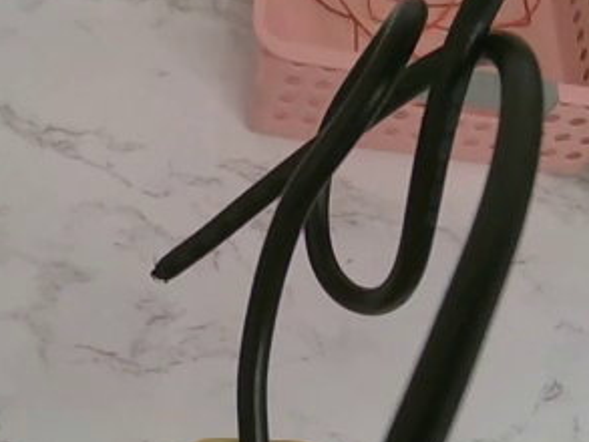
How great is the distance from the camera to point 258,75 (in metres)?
0.382

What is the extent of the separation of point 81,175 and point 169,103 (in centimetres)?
6.6

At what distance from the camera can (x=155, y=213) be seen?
0.395m

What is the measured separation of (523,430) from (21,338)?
0.792ft

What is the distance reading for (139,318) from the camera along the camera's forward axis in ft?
1.206

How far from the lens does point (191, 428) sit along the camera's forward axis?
1.140 feet

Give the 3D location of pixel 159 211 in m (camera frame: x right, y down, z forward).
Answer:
(-0.069, -0.004, 0.397)

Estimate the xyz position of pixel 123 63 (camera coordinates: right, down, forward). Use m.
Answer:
(-0.096, -0.088, 0.436)

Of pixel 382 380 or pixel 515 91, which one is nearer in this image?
pixel 515 91

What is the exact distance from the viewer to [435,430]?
5.3 cm

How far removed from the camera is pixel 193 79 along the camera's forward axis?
441 millimetres

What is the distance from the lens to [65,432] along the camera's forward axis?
1.101ft

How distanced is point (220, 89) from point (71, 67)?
3.27 inches

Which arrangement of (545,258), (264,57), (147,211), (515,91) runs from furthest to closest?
(545,258), (147,211), (264,57), (515,91)

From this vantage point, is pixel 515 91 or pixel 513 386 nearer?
pixel 515 91

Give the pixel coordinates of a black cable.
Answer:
(451, 320)

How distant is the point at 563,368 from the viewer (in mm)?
400

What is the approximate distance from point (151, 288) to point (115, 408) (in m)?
0.061
